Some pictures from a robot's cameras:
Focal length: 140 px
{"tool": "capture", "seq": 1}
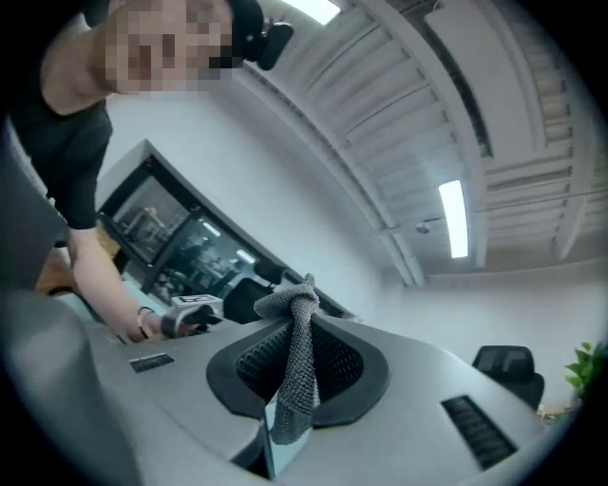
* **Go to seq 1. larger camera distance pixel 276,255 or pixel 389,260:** pixel 389,260
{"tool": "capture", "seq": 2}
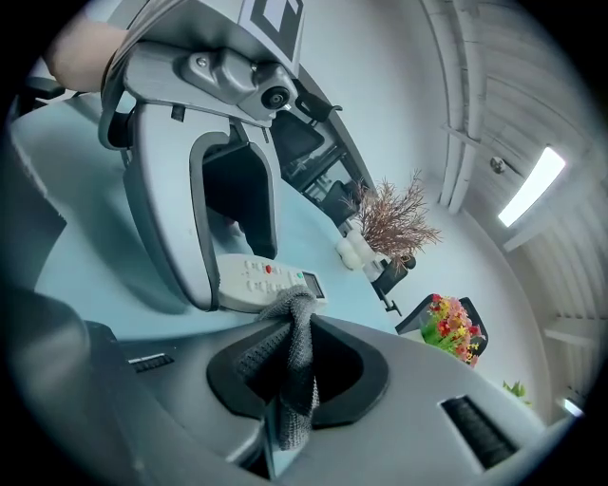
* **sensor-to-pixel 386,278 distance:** 1.62 m
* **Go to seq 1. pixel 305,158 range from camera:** 2.19 m
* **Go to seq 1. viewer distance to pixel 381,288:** 2.98 m
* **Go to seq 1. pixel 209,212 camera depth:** 1.60 m
